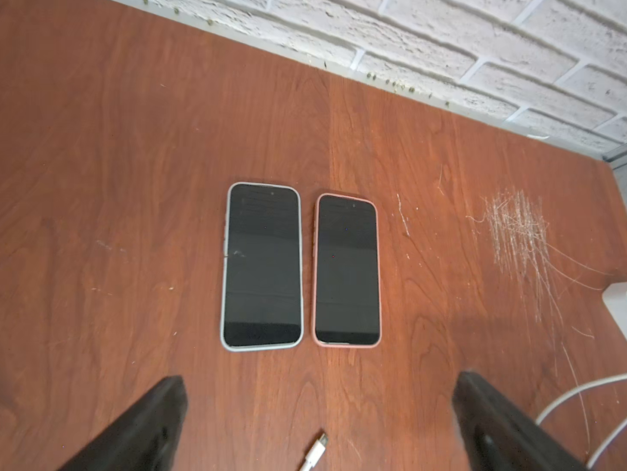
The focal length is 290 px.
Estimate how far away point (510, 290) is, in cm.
38.5
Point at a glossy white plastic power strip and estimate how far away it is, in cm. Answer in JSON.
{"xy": [626, 311], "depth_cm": 41.7}
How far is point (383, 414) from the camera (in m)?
0.278
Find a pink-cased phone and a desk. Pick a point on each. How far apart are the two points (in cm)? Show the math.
Pink-cased phone: pixel (347, 267), depth: about 31.0 cm
Desk: pixel (50, 133), depth: about 26.1 cm
Offset across the image: about 29.9 cm
Depth offset = 31.0 - 26.1 = 4.9 cm
Straight-line distance = sqrt(offset across the image^2 + depth offset^2) = sqrt(29.9^2 + 4.9^2) = 30.3 cm
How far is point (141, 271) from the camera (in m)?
0.250
